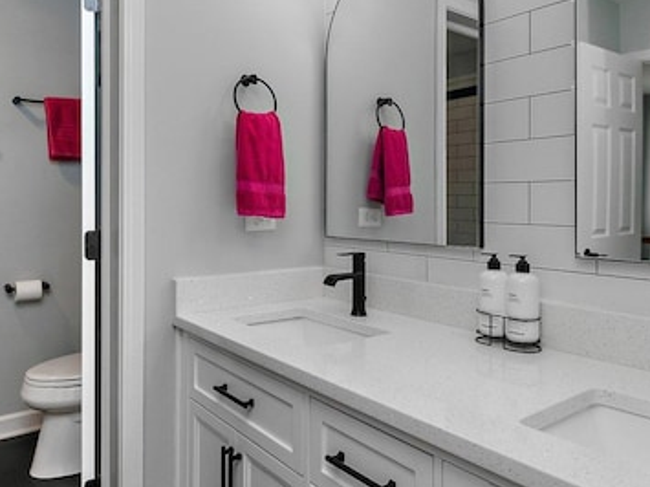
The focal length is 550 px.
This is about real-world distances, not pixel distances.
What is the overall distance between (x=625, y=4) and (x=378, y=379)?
0.97 m

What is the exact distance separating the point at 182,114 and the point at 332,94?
22.2 inches

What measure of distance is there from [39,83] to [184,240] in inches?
67.7

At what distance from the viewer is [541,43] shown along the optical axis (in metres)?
1.36

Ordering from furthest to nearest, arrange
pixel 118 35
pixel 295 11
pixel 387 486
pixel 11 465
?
pixel 11 465 > pixel 295 11 > pixel 118 35 > pixel 387 486

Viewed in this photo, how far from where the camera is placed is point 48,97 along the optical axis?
272 centimetres

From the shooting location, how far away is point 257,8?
1747 millimetres

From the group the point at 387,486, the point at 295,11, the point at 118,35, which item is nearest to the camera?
the point at 387,486

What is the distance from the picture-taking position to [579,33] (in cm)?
127

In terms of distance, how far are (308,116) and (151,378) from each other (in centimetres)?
100

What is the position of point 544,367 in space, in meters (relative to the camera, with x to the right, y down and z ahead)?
(0.46, 0.26, 1.22)

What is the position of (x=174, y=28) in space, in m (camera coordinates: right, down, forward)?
(-0.45, -0.64, 1.57)

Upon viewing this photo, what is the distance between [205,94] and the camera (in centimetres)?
165

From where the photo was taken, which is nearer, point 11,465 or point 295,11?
point 295,11

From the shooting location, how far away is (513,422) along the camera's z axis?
902 millimetres

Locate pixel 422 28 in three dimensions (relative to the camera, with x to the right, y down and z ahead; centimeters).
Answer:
(29, -66, 164)

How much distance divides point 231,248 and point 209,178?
23 cm

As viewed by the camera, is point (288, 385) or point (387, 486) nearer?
point (387, 486)

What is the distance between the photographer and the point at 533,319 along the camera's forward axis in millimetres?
1328

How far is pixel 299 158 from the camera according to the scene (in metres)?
1.90

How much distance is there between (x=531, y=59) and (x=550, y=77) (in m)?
0.07

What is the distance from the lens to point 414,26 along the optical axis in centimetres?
166

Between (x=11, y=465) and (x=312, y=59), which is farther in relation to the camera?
(x=11, y=465)
